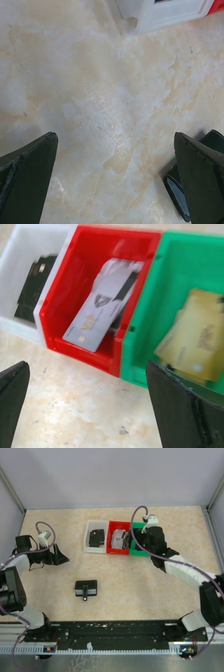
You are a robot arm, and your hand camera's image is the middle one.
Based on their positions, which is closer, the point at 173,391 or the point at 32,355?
the point at 173,391

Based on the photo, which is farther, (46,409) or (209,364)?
(46,409)

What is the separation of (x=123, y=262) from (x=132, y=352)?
14.8 centimetres

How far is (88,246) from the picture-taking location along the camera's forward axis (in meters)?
0.29

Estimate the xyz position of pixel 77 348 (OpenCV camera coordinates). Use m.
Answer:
(-0.047, 0.016, 0.267)

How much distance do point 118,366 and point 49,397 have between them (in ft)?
0.46

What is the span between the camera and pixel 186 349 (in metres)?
0.26

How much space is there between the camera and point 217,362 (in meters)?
0.25

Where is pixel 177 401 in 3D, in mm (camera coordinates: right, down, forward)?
(31, 31, 100)

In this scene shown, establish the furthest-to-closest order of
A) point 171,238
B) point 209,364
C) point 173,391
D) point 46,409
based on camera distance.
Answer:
point 46,409 → point 209,364 → point 171,238 → point 173,391

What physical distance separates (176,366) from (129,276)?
13.9cm

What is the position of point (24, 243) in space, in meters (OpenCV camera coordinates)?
(-0.148, -0.157, 0.328)

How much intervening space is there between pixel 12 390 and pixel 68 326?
7.97 inches

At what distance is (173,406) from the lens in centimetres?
10.4

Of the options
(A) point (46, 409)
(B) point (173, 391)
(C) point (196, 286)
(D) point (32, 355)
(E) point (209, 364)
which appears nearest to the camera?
(B) point (173, 391)

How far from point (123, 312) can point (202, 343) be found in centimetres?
10.8

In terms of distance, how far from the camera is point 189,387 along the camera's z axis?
0.10 m

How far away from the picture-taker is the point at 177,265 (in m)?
0.27

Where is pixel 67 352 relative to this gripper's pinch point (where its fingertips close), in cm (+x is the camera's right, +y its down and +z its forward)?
(-4.4, 0.2, 13.0)

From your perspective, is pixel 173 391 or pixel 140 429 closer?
pixel 173 391

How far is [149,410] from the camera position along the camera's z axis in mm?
269

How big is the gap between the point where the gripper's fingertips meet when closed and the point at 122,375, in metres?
0.11

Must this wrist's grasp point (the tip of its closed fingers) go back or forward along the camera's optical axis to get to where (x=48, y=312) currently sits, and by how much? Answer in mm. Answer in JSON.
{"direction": "forward", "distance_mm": 113}

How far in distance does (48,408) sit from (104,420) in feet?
0.31

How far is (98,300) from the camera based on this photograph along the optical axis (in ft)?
0.97

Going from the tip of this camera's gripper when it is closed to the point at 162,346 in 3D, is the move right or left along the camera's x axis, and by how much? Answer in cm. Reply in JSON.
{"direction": "right", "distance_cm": 8.3}

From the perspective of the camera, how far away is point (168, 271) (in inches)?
10.84
